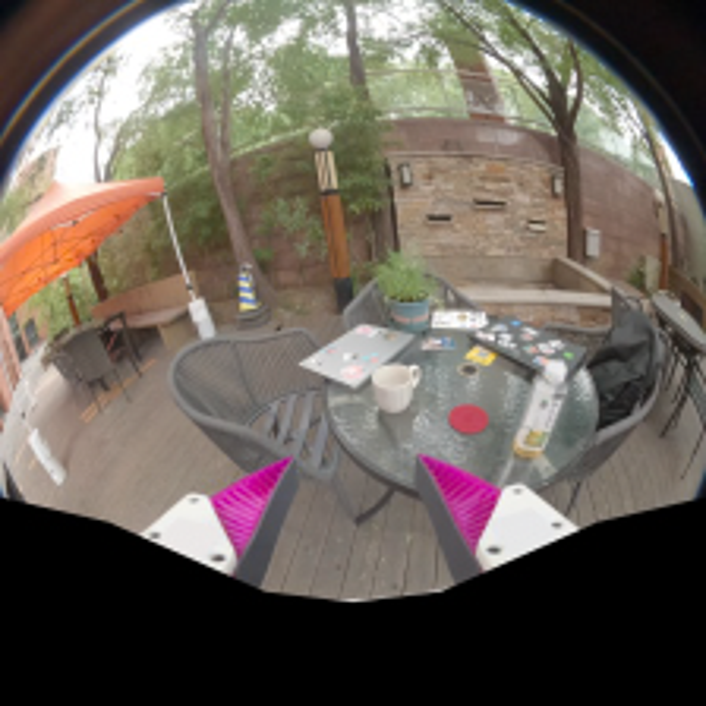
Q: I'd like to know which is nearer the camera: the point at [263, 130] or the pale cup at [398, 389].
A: pale cup at [398, 389]
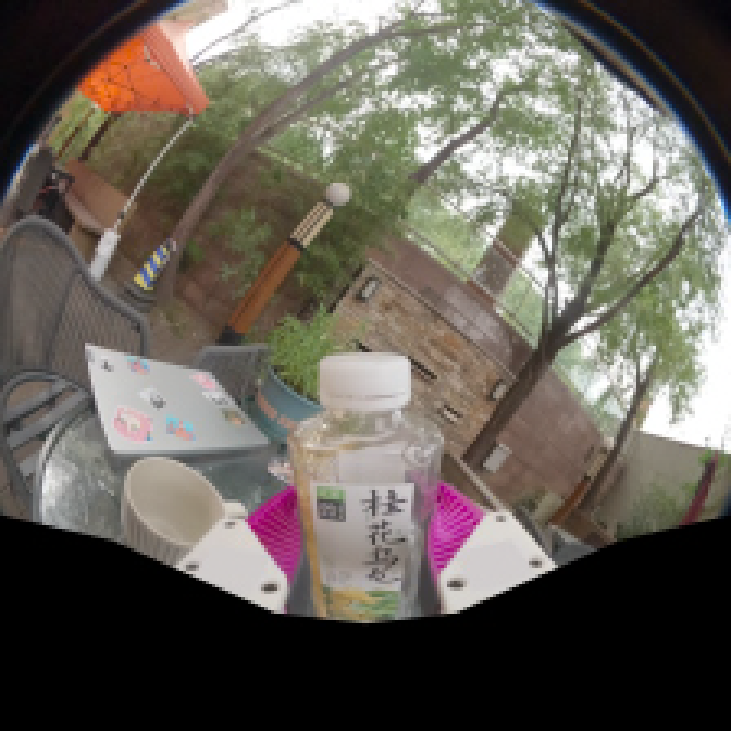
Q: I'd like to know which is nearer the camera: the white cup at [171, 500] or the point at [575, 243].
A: white cup at [171, 500]
